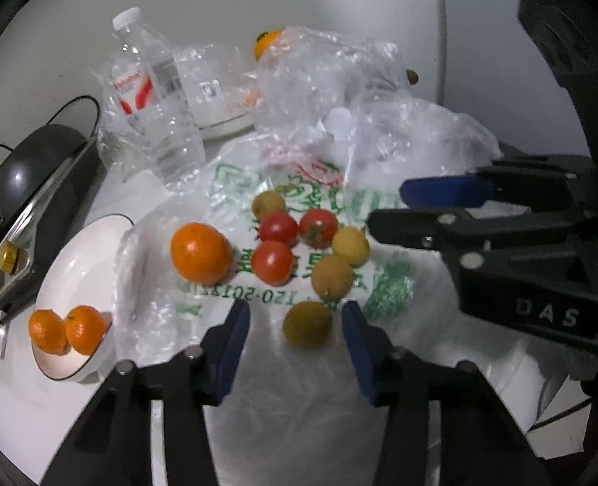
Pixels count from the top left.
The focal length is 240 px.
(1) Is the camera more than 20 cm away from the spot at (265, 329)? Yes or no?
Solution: No.
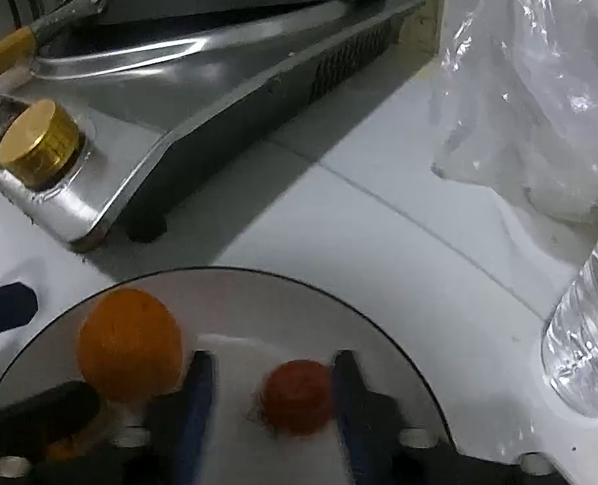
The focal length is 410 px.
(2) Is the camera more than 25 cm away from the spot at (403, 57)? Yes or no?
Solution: Yes.
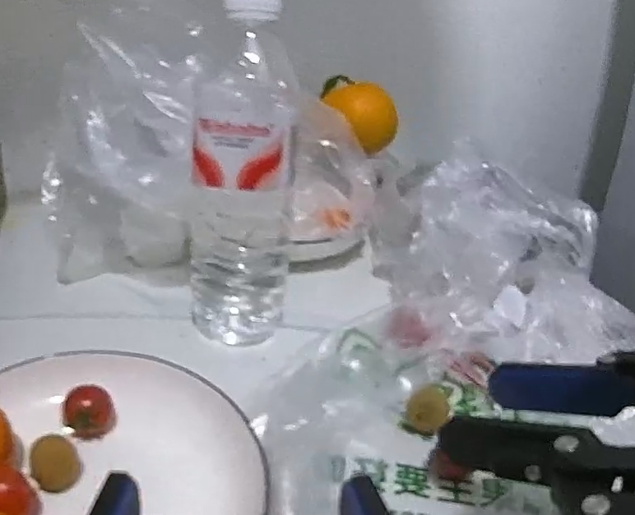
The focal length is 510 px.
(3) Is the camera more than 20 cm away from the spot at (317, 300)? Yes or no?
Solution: Yes.
